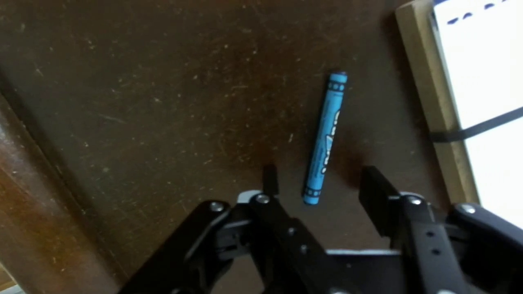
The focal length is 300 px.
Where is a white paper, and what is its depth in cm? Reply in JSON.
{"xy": [486, 77], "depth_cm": 13.9}
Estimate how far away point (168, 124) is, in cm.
16.3
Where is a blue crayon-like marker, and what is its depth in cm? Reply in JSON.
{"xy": [325, 138], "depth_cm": 16.3}
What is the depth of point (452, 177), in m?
0.166
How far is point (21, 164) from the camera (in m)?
0.154
